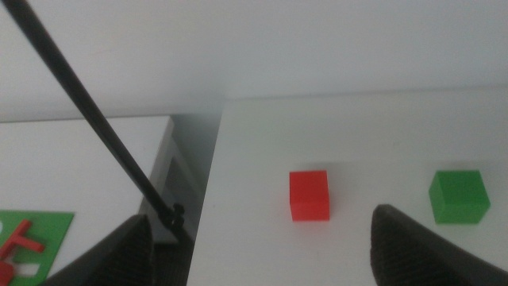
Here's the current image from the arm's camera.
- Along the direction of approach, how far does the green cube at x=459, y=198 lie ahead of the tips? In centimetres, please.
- Around 26 centimetres.
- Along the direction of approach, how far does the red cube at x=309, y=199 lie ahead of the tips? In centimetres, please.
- Around 29 centimetres.
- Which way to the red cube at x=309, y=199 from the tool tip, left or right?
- Right.
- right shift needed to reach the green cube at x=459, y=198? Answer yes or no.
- Yes.
